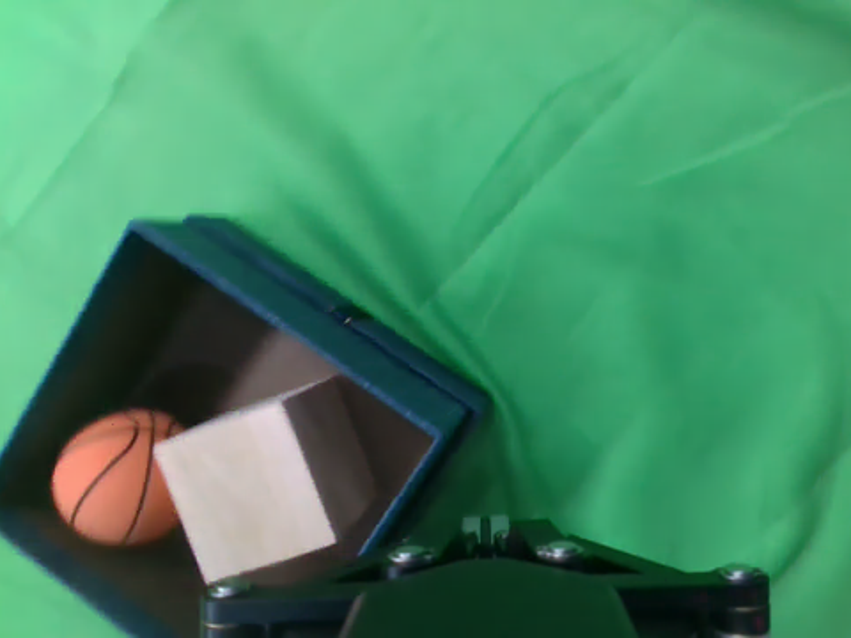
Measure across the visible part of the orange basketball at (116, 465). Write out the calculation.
Actual size ≈ 5.4 cm
Endpoints: (113, 545), (118, 414)
Size in the image = √((118 - 113)² + (545 - 414)²) = 131 px
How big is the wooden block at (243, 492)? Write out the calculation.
Actual size ≈ 7.9 cm
Endpoints: (179, 516), (360, 449)
Size in the image = √((360 - 179)² + (516 - 449)²) = 193 px
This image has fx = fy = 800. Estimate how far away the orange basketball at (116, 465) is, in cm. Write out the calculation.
Distance = focal length · actual size / size in the image = 800 · 5.4 / 131 = 33.0 cm
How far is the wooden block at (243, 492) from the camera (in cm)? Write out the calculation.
Distance = focal length · actual size / size in the image = 800 · 7.9 / 193 = 32.7 cm
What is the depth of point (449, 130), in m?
0.36
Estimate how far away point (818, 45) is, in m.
0.33
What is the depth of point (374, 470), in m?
0.37
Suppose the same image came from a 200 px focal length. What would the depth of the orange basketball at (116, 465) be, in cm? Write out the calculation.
Distance = focal length · actual size / size in the image = 200 · 5.4 / 131 = 8.2 cm
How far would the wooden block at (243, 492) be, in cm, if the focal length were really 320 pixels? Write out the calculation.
Distance = focal length · actual size / size in the image = 320 · 7.9 / 193 = 13.1 cm
